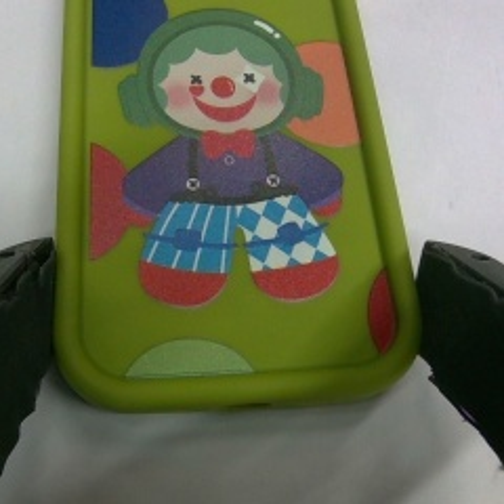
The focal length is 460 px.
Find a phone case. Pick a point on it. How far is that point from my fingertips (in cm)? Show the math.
Where the fingertips would meet: pixel (232, 282), depth: about 11.4 cm
Phone case: pixel (238, 303), depth: about 8.8 cm
Ahead = object depth - fingertip depth = 8.8 - 11.4 = -2.6 cm
Right of the fingertips: about -0.1 cm
Down from the fingertips: about 0.2 cm
Distance = sqrt(ahead^2 + right^2 + down^2) = sqrt((-2.6)^2 + (-0.1)^2 + 0.2^2) = 2.6 cm
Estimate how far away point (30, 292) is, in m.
0.077
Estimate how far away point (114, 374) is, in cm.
8.4
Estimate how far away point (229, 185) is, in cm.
9.4
